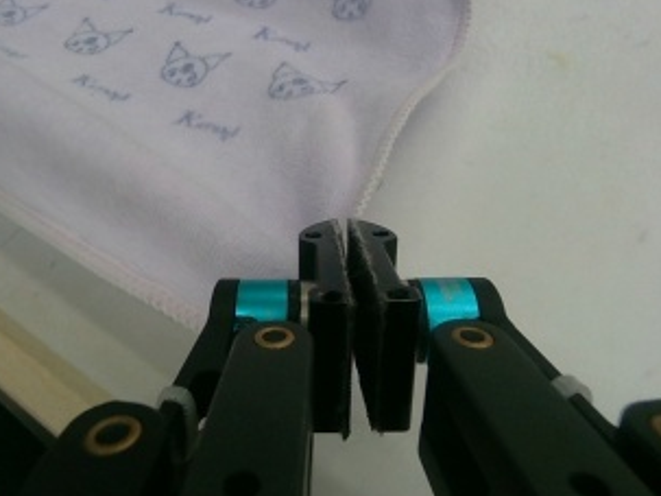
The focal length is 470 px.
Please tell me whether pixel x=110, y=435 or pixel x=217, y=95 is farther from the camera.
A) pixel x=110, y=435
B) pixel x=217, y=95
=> B) pixel x=217, y=95
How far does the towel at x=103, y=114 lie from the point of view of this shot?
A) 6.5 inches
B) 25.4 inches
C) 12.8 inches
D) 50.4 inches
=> A) 6.5 inches
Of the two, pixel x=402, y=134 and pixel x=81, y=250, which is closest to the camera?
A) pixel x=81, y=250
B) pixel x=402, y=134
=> A) pixel x=81, y=250
